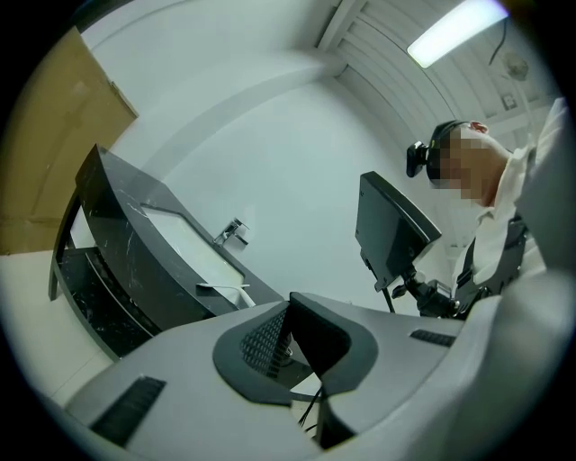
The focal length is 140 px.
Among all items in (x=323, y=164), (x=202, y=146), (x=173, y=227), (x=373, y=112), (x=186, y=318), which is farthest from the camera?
(x=373, y=112)

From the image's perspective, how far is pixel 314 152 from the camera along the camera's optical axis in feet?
2.751

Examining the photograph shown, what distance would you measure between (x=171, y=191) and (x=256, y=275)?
2.263ft

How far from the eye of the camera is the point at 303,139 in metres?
0.820

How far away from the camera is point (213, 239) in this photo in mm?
630

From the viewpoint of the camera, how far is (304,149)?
82.0 cm

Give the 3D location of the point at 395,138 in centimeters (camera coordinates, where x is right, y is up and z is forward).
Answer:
(117.2, 100.7, 111.1)

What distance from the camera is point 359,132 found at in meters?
0.957

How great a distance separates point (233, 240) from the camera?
28.08 inches

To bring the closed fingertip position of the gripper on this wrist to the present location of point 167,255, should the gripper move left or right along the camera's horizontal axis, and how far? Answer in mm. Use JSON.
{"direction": "left", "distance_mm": 294}

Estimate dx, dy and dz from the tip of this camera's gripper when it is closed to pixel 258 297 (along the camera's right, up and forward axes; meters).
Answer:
(-0.131, -0.221, 0.392)

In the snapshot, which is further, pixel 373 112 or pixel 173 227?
pixel 373 112

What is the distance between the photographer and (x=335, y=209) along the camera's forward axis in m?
0.866

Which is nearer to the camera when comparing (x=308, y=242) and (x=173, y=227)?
(x=173, y=227)

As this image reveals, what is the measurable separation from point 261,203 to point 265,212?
0.057 metres

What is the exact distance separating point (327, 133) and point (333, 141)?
0.078 metres

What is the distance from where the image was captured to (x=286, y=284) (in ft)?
2.555

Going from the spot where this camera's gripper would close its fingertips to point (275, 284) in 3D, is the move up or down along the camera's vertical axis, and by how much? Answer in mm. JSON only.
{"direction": "down", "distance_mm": 277}

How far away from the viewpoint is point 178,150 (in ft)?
1.801

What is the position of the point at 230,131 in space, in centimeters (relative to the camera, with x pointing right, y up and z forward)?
(-36.2, 60.0, 69.8)

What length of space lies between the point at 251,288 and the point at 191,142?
2.708 ft

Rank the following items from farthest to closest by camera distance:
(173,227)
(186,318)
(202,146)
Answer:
(202,146), (173,227), (186,318)

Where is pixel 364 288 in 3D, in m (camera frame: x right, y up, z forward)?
(0.572, -0.459, 0.921)

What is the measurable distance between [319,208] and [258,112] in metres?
0.766

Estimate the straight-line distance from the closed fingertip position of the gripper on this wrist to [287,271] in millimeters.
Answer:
701

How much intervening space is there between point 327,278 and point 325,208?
0.458 metres

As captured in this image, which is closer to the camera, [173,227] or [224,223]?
[173,227]
